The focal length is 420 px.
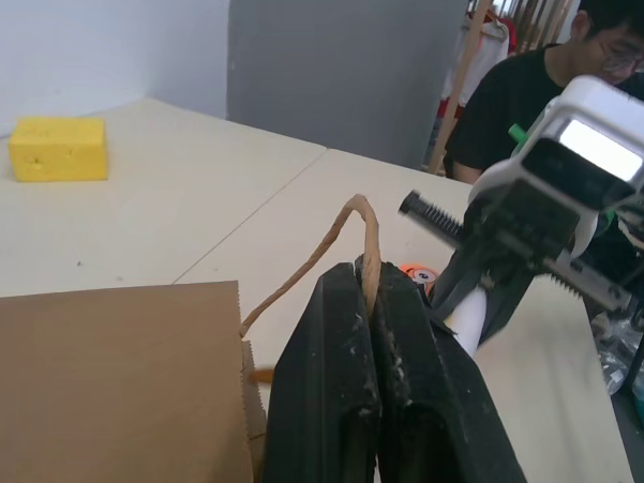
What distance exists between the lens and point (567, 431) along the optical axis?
0.313m

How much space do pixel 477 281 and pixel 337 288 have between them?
0.419 feet

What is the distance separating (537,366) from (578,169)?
10.60 inches

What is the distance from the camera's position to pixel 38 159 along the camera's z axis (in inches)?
18.62

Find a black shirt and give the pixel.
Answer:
(520, 102)

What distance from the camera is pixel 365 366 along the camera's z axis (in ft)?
0.197

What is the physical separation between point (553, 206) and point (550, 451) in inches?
8.63

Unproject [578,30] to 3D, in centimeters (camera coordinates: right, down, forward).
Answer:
(55.1, -45.5, 89.4)

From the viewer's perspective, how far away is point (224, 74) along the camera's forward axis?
916 mm

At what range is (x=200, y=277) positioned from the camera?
1.306ft

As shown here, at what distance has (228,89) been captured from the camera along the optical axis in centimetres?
93.8

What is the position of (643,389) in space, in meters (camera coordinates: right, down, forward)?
(0.838, 0.387, 1.079)

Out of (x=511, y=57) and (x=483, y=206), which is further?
(x=511, y=57)

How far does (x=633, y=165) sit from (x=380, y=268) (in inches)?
4.54

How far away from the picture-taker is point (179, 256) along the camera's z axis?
16.58 inches

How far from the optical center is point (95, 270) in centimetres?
38.7

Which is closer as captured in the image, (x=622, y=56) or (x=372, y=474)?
(x=372, y=474)

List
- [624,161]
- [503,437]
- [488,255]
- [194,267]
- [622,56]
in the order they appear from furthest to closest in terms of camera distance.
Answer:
[622,56] > [194,267] > [488,255] > [624,161] > [503,437]
